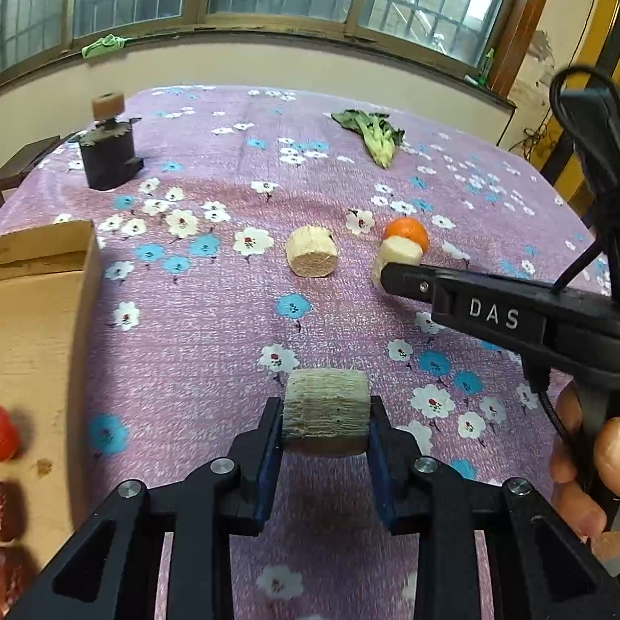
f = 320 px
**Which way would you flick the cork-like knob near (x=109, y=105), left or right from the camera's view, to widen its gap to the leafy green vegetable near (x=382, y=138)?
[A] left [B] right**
A

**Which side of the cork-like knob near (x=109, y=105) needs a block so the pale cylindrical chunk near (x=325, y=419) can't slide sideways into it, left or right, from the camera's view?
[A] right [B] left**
A

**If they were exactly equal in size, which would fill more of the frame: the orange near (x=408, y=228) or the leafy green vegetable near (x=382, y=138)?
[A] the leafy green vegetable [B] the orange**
B

